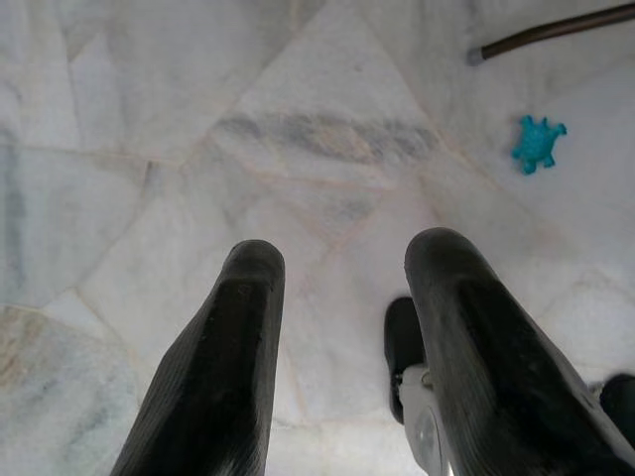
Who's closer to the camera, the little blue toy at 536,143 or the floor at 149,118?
That's the little blue toy.
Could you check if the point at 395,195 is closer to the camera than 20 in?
No
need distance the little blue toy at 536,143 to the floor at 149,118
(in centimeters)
About 65.5 cm apart.
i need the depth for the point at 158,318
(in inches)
Estimated at 27.4 in.
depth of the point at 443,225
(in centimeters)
63.9 cm, roughly.
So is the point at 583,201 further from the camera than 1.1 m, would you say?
No
